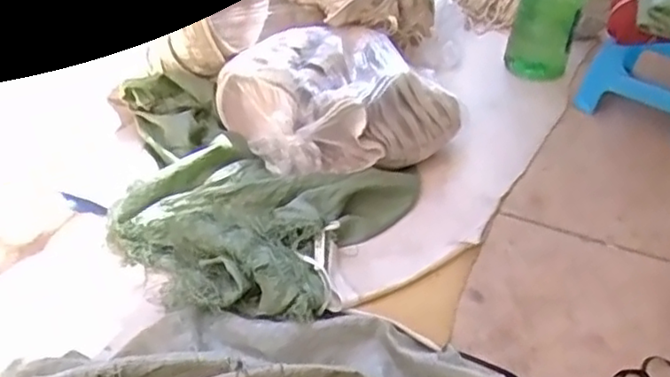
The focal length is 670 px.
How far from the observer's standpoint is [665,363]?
1022 millimetres

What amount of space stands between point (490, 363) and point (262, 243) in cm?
39.3

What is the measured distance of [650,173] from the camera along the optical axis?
1.58m

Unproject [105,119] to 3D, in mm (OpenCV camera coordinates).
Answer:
(-534, -162, 1551)

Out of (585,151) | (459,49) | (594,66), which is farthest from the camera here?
(459,49)

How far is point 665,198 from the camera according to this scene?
1.50 meters

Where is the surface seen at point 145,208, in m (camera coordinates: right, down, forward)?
(-0.328, 0.035, 1.156)

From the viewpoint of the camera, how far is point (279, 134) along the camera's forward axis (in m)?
1.27

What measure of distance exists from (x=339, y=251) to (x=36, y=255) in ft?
1.68

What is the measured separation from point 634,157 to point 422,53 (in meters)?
0.58

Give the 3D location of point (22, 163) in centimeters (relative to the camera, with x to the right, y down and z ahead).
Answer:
(-65.3, -5.3, 139.7)

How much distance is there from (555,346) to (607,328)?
0.363 ft

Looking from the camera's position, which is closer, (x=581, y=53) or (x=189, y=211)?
(x=189, y=211)

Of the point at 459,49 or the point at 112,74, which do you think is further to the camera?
the point at 459,49

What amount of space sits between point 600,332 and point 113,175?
917 mm

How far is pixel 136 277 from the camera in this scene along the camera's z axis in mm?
1067

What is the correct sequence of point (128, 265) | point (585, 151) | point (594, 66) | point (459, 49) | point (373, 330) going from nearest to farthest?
point (373, 330) < point (128, 265) < point (585, 151) < point (594, 66) < point (459, 49)

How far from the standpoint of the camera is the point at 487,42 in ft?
6.44

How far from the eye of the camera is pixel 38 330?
1.01 meters

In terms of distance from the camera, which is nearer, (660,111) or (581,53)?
(660,111)

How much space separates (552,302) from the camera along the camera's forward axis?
111.4 cm

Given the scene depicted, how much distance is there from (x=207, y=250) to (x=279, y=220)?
0.417 ft
